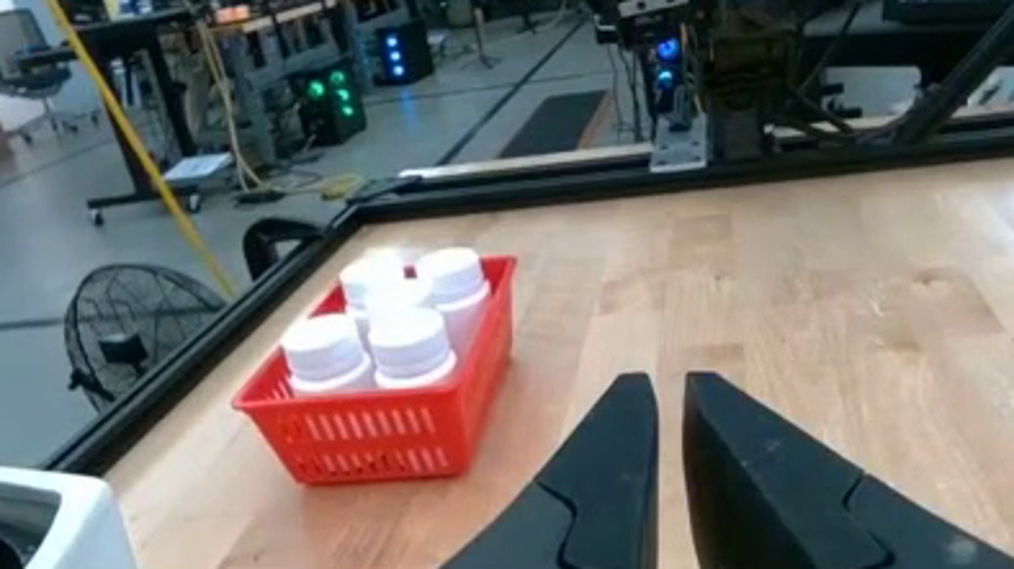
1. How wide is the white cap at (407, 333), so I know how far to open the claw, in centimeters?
3.4 cm
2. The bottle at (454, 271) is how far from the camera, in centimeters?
45.7 cm
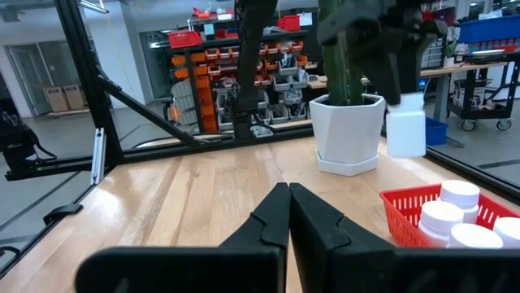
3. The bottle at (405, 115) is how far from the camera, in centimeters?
29.0 cm
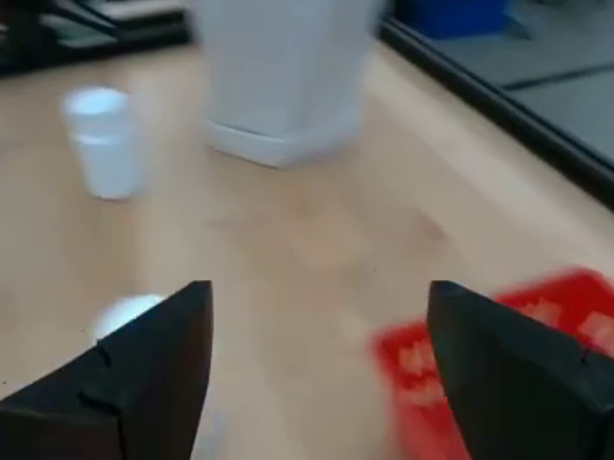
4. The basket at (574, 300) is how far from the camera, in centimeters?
23.1 cm
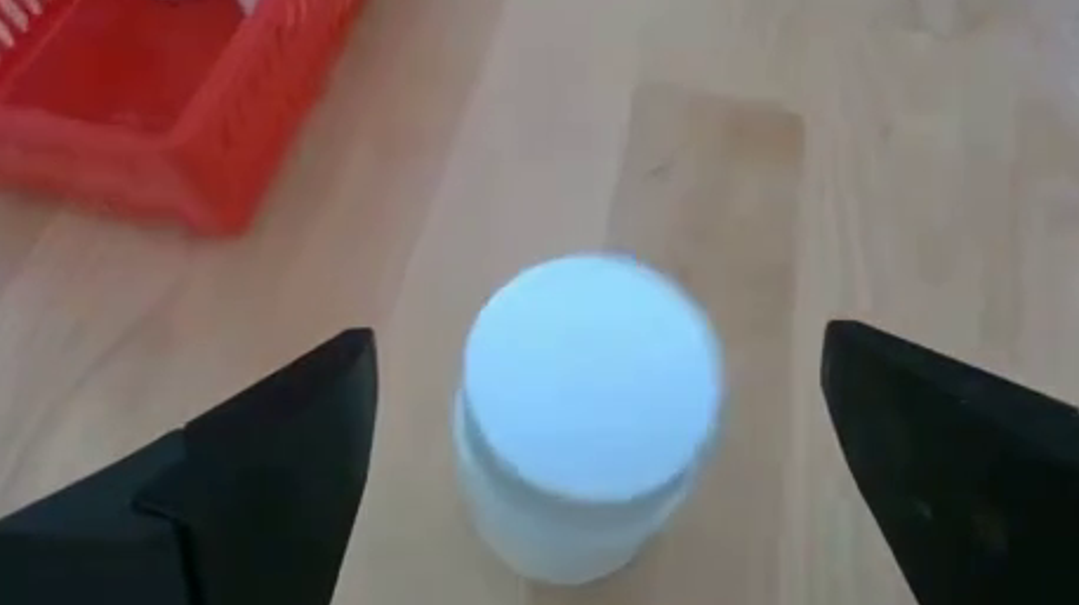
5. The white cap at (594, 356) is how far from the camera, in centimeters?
10.3 cm
